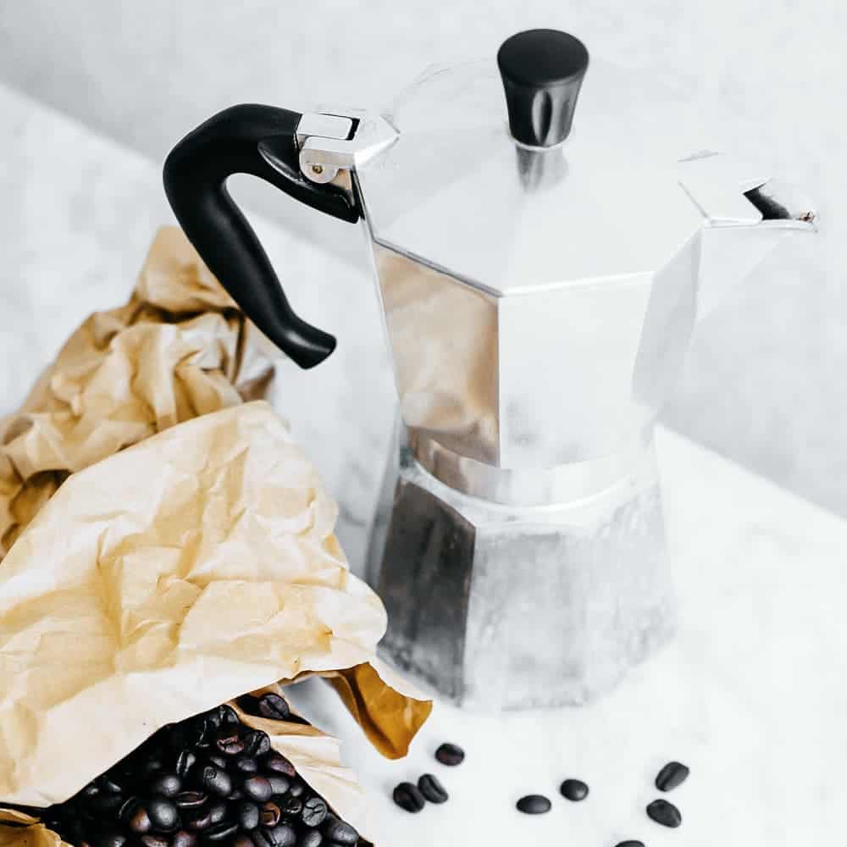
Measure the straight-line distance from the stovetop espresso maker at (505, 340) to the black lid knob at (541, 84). 6 centimetres
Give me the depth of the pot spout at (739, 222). 48 centimetres
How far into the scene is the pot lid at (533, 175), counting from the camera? 48 centimetres
